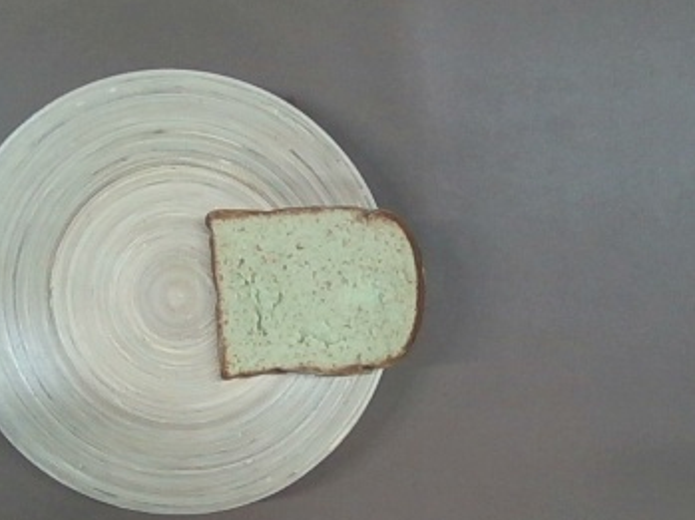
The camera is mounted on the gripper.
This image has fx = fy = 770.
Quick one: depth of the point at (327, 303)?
51.0cm
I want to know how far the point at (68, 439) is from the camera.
53.3cm
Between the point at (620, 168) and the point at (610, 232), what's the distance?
4.5cm
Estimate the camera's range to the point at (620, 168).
56.1cm
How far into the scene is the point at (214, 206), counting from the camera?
54.8cm
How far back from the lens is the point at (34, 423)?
52.9cm
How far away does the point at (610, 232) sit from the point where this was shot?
56.2cm
